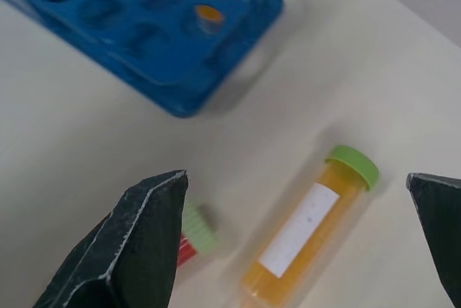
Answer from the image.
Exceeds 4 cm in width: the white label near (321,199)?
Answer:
No
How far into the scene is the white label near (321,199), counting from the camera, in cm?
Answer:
20.7 cm
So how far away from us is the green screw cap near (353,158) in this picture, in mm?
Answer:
214 mm
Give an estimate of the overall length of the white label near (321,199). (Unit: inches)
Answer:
2.3 in
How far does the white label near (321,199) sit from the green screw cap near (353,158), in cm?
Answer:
3.3 cm
